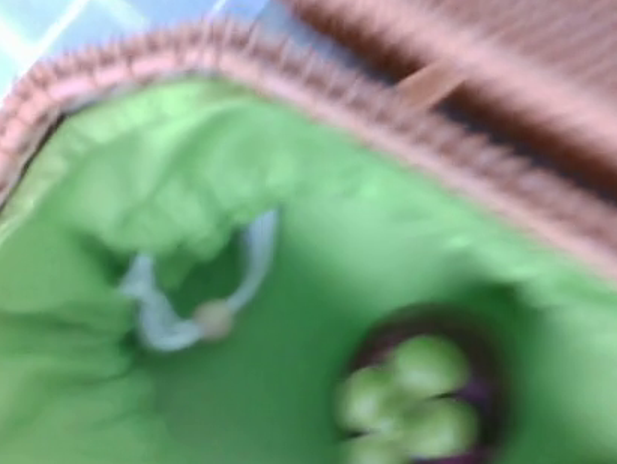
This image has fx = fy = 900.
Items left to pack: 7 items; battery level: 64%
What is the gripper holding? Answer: Nothing visible; no gripper in view
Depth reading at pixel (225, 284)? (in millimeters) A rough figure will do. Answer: The camera is 369 mm from pixel (225, 284).
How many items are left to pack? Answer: 7 items
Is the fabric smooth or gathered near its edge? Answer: Gathered and wrinkled
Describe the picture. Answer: A blurry view into a woven basket lined with green fabric, with a pale cord and bead on the left and a dark purple round object topped with green lobes at the bottom.
